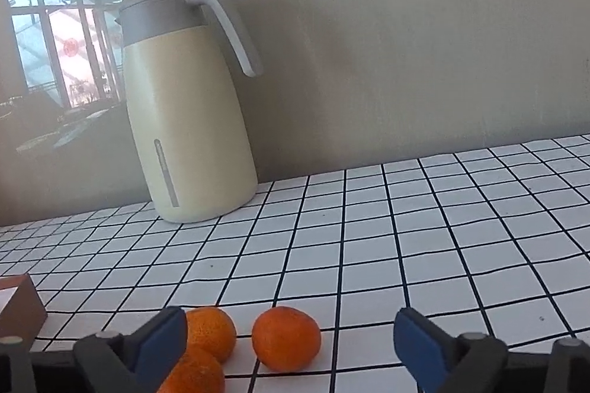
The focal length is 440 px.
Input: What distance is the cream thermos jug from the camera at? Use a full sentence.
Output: The estimated depth of the cream thermos jug from the camera is 46.3 cm.
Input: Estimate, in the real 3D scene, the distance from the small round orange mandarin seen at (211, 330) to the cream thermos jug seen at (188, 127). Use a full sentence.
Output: The straight-line distance between the small round orange mandarin seen at (211, 330) and the cream thermos jug seen at (188, 127) is 27.2 cm.
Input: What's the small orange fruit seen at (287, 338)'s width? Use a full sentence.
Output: The width across the small orange fruit seen at (287, 338) works out to 3.9 cm.
